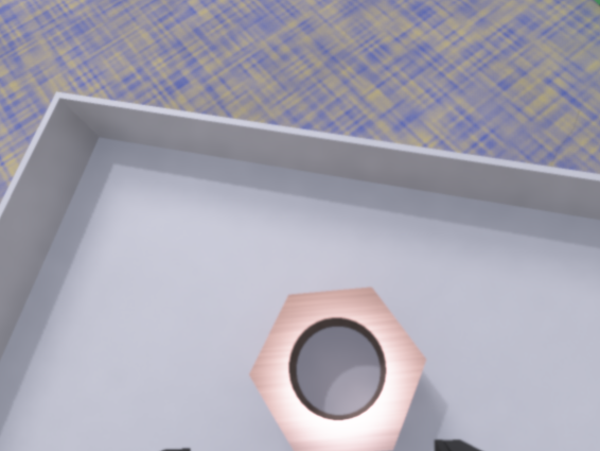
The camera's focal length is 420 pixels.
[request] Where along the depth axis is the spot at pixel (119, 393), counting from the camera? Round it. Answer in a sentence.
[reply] Measured from the camera, the spot at pixel (119, 393) is 5 inches away.
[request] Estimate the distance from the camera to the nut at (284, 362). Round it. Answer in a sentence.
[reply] The estimated depth of the nut at (284, 362) from the camera is 4 inches.
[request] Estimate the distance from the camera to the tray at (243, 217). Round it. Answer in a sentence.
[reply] In camera coordinates, the tray at (243, 217) has a depth of 6 inches.
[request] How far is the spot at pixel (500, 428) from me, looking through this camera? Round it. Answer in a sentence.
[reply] From where the picture was taken, the spot at pixel (500, 428) is about 5 inches away.
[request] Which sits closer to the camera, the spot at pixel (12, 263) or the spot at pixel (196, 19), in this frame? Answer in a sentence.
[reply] Comparing the spot at pixel (12, 263) with the spot at pixel (196, 19), the nearer to the camera is the spot at pixel (12, 263).
